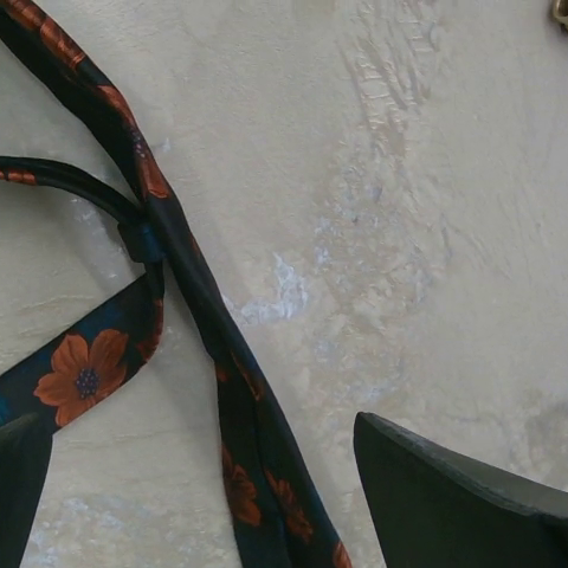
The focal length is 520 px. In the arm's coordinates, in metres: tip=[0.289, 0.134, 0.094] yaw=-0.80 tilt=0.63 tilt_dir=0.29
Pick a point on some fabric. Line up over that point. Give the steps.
Fabric: at (86, 363)
Where the gripper would land: (140, 342)
Gap right in the image ≈ -0.023 m
Gap up in the image ≈ -0.007 m
Image right, in the arm's axes = (cos(yaw), sin(yaw)) = (cos(-0.80), sin(-0.80)) = (0.697, -0.717)
Image up, in the arm's axes = (-sin(yaw), cos(yaw)) = (0.717, 0.697)
Move = gap right * image right + gap up * image up = -0.023 * (0.697, -0.717) + (-0.007) * (0.717, 0.697) = (-0.021, 0.012) m
Goal = tip + move = (0.289, 0.134) + (-0.021, 0.012) = (0.268, 0.146) m
Length of the move = sqrt((-0.021)^2 + 0.012^2) = 0.024 m
Lined up to begin with (within 0.02 m)? 0.024 >= 0.02, so no
